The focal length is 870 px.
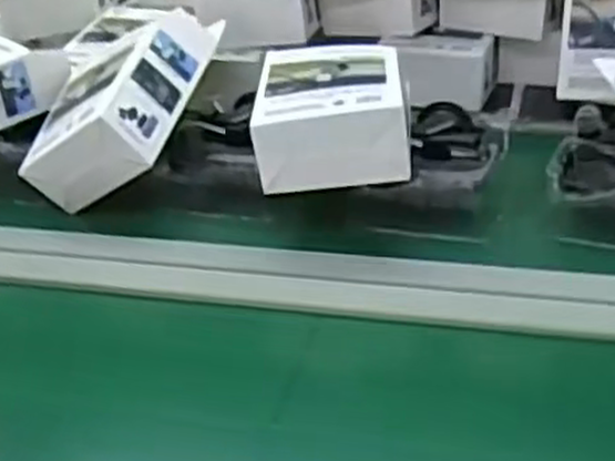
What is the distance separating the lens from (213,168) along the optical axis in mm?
877

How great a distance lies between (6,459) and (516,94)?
2.603ft

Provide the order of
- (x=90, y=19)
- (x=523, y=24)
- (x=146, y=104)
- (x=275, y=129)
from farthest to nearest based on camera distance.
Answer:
(x=90, y=19) → (x=523, y=24) → (x=146, y=104) → (x=275, y=129)

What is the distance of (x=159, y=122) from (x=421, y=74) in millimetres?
298

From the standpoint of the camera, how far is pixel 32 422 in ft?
3.70

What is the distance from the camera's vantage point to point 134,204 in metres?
0.92

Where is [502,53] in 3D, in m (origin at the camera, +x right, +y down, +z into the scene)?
(0.250, -0.227, 1.116)

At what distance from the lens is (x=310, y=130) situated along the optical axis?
2.452 ft

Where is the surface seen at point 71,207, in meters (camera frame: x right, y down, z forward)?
(-0.242, -0.023, 0.903)

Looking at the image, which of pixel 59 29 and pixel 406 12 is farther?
pixel 59 29

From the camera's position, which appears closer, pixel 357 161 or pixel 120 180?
pixel 357 161

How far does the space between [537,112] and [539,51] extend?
0.308 ft

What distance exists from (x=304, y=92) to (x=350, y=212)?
0.14m

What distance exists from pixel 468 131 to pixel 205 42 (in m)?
0.30

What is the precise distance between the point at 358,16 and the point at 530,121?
0.845 feet

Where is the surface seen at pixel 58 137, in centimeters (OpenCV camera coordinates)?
(-24.2, -9.0, 85.4)

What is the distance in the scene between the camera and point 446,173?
822mm

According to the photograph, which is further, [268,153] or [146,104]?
[146,104]

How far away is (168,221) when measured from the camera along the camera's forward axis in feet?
3.04

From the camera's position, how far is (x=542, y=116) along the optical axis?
1.02m

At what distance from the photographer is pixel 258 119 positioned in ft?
2.49

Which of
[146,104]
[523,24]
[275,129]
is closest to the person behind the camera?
[275,129]

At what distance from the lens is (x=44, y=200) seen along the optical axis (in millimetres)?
907
